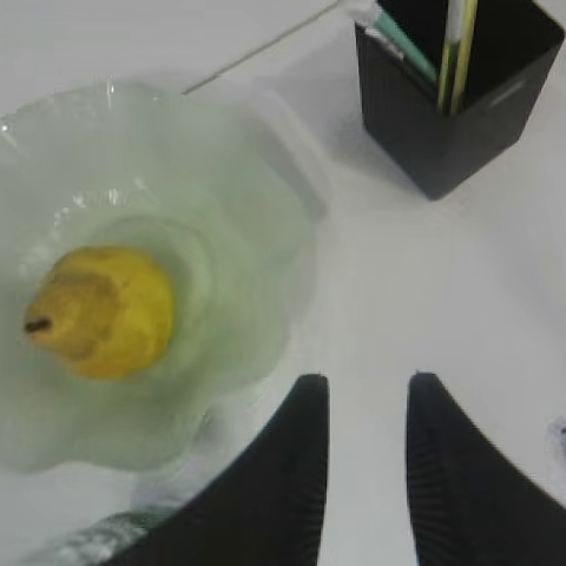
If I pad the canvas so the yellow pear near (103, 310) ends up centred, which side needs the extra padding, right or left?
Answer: left
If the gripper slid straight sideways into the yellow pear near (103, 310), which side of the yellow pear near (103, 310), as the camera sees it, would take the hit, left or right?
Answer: right
